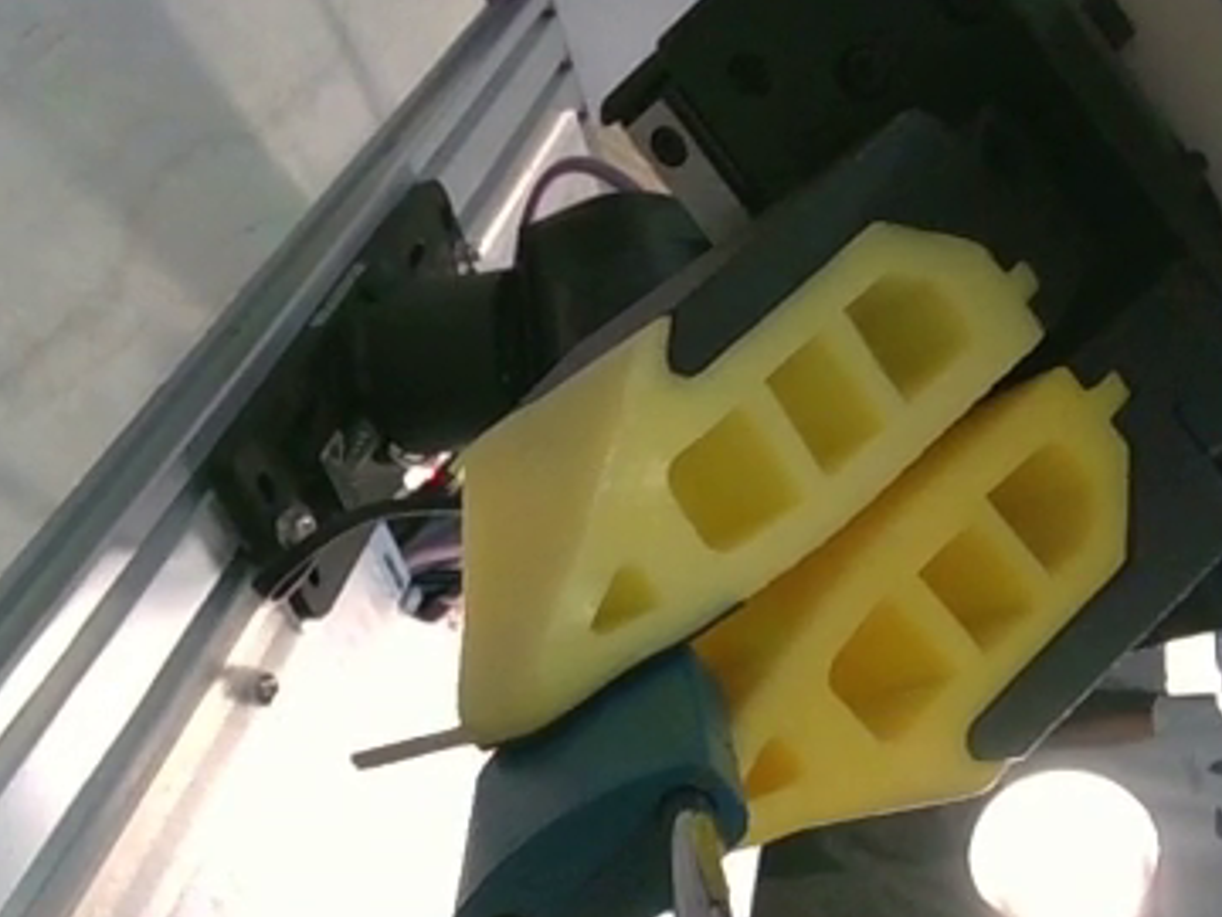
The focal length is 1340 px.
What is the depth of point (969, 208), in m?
0.128
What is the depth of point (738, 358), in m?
0.119
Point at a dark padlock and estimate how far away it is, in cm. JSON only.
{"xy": [575, 799], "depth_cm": 10.2}
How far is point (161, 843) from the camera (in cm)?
36.7
